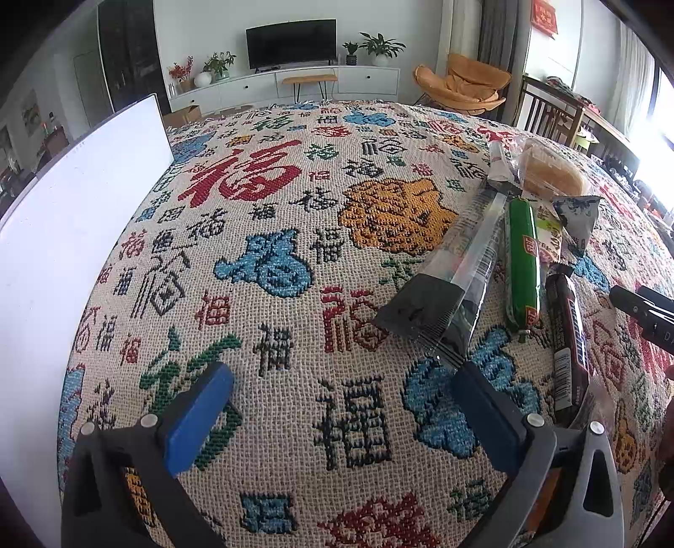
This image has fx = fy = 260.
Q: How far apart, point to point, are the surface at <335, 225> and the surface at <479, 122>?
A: It's about 42.9 cm.
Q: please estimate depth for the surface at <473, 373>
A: It's about 9.0 cm away.
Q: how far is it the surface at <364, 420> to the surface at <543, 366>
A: Around 10.4 cm.
